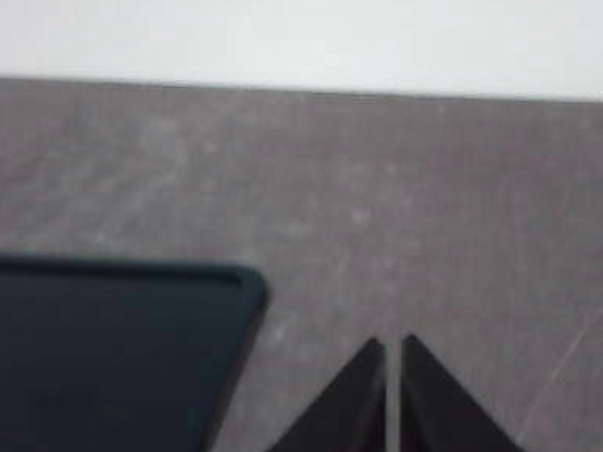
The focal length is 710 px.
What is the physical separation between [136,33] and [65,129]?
14.5 centimetres

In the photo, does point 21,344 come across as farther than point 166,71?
No

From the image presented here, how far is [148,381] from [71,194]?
0.741 feet

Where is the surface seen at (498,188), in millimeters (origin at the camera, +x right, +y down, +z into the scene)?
(145, -28, 512)

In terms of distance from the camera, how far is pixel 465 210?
1.587 feet

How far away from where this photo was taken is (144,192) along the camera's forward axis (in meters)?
0.524

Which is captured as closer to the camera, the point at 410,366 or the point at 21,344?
the point at 410,366

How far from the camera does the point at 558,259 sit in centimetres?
42.2

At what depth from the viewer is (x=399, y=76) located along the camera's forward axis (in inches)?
27.23

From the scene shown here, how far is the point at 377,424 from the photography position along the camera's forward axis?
0.331ft

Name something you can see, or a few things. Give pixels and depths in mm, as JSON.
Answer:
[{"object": "black tray", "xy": [46, 375], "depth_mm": 349}]

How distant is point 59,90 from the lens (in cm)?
73.2

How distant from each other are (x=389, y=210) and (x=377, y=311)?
0.391 ft

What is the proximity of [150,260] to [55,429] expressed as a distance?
0.430ft

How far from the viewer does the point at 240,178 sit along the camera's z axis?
54.1 centimetres

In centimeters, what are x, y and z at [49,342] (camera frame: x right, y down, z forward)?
(-12.2, 5.7, 37.2)

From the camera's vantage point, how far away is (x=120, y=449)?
30.5cm

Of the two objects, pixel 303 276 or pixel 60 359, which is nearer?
pixel 60 359
